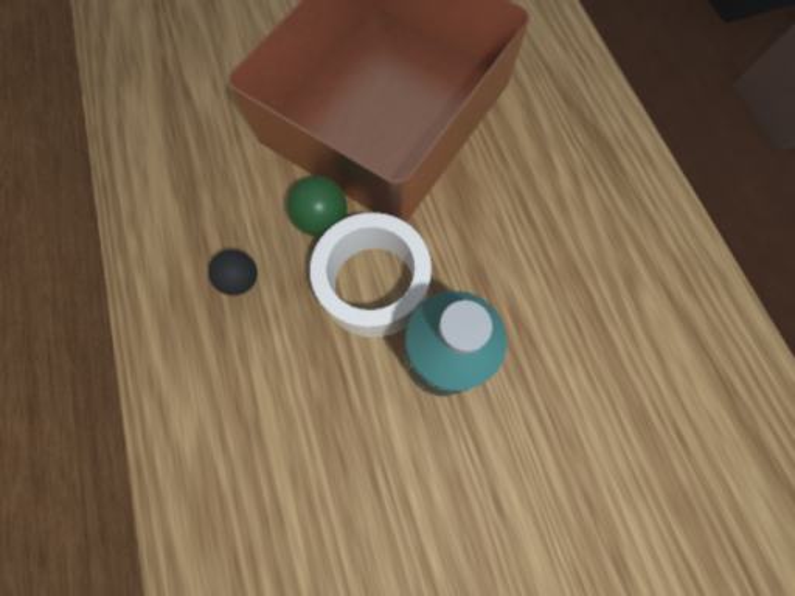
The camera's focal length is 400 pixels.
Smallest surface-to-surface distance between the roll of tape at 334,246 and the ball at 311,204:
0.7 centimetres
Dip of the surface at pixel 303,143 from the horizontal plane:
90°
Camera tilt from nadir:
16°
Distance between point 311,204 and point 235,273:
9.1 centimetres
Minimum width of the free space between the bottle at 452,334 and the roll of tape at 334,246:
0.9 centimetres
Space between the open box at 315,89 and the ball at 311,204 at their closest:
0.8 centimetres
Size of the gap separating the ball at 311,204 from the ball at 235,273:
4.9 centimetres
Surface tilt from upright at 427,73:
90°
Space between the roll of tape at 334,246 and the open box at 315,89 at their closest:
1.6 centimetres
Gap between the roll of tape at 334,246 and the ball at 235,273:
5.6 centimetres
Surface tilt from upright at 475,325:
90°
